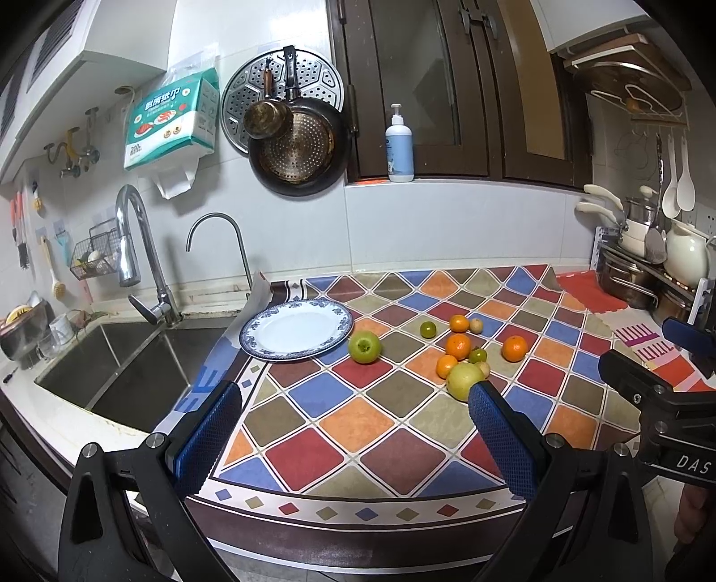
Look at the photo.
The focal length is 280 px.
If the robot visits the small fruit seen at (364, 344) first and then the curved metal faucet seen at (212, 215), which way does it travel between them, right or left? left
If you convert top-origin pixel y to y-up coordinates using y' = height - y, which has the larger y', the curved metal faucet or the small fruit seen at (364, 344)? the curved metal faucet
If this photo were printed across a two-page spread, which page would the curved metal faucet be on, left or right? left
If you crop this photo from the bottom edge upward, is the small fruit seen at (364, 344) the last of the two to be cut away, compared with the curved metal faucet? no
